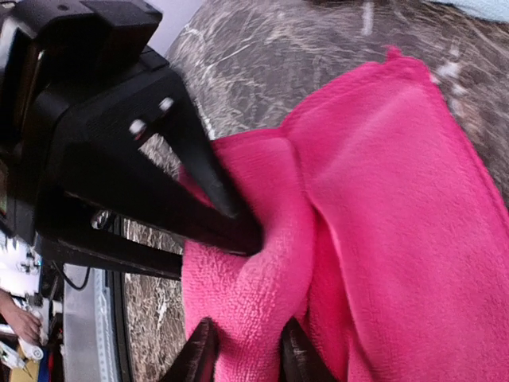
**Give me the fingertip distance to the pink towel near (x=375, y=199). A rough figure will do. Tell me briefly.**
7 centimetres away.

